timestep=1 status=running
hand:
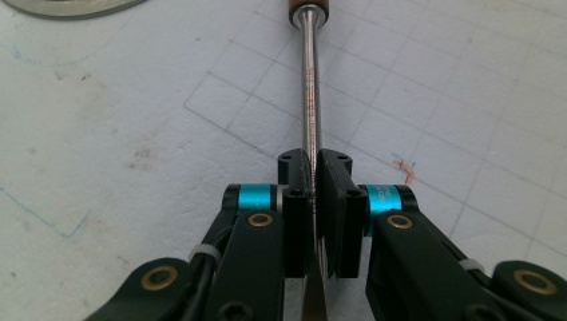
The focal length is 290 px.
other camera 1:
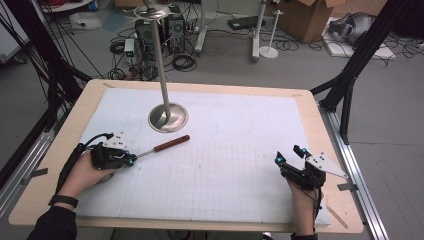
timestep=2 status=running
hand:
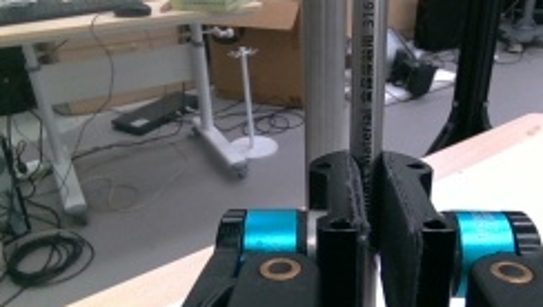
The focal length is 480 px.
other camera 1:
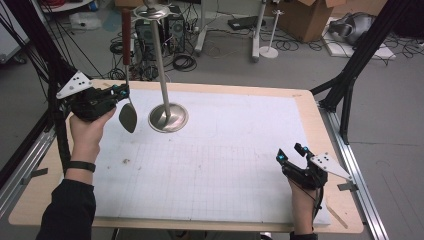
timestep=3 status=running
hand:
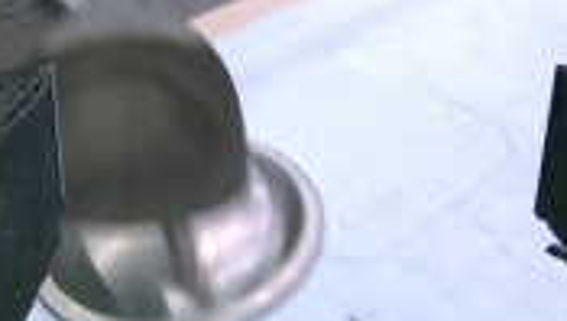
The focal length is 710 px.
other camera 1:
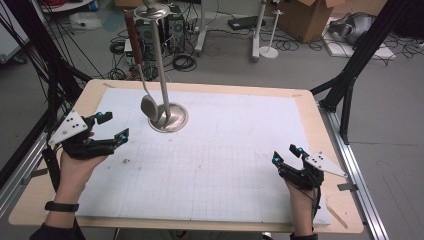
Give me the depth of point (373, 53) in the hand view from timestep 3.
Approximately 48.8 cm.
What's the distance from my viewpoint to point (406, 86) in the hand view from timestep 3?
Approximately 45.4 cm.
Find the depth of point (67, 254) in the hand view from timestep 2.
Approximately 151.1 cm.
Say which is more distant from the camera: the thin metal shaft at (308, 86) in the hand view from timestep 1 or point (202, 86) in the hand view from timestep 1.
Point (202, 86) in the hand view from timestep 1.
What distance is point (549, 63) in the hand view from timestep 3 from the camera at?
Approximately 46.6 cm.
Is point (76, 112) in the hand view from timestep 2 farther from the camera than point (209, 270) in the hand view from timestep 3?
Yes.
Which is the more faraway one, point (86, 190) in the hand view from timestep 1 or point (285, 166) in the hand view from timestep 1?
Point (86, 190) in the hand view from timestep 1.
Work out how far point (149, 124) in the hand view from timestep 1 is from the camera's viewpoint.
Approximately 13.0 cm.
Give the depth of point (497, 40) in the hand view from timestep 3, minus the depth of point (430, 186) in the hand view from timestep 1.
38.2 cm.
